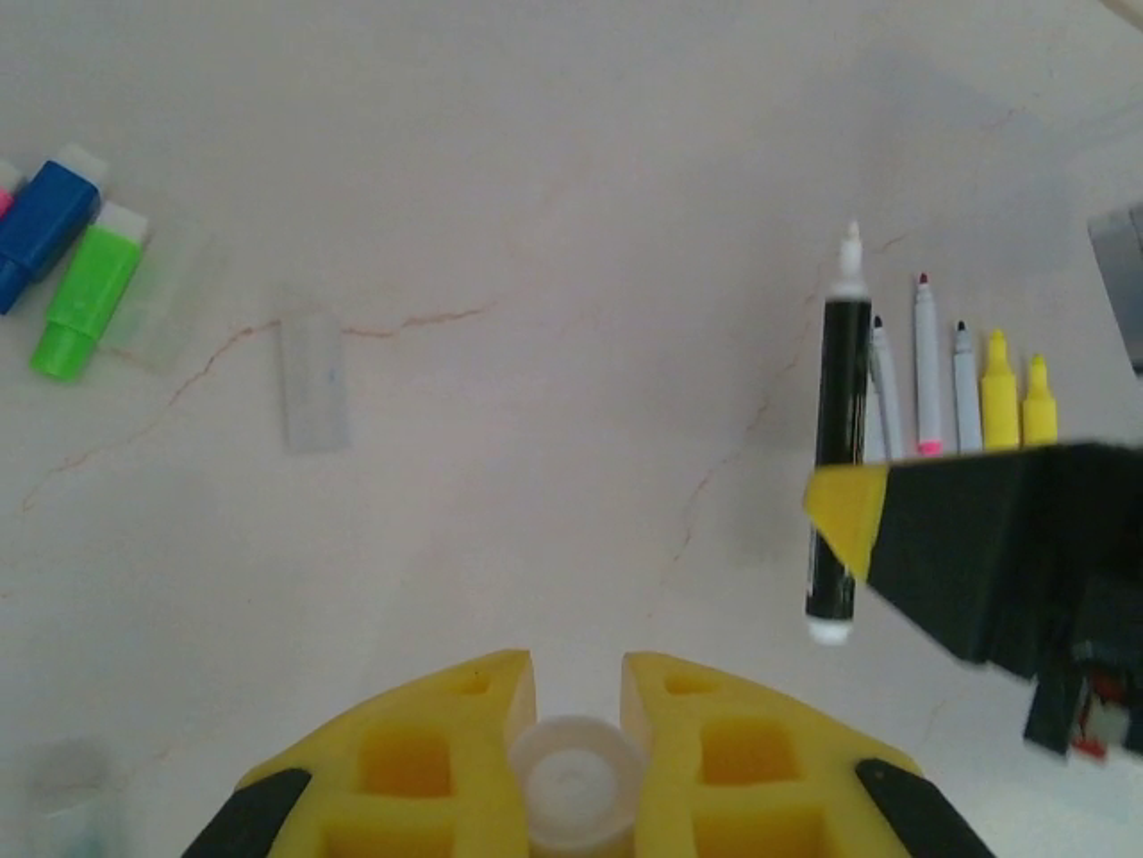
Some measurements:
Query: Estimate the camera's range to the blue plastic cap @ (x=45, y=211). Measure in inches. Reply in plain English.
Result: Relative to the camera, the blue plastic cap @ (x=45, y=211) sits at a depth of 6.0 in.
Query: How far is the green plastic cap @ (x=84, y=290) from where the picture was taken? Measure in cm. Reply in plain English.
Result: The camera sees the green plastic cap @ (x=84, y=290) at a depth of 15.6 cm.
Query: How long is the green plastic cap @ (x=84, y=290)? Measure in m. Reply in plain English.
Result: The estimate for the length of the green plastic cap @ (x=84, y=290) is 0.042 m.
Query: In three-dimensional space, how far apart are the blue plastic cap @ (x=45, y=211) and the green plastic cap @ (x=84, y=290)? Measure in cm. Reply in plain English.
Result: A string stretched from the blue plastic cap @ (x=45, y=211) to the green plastic cap @ (x=84, y=290) would measure 1.8 cm.
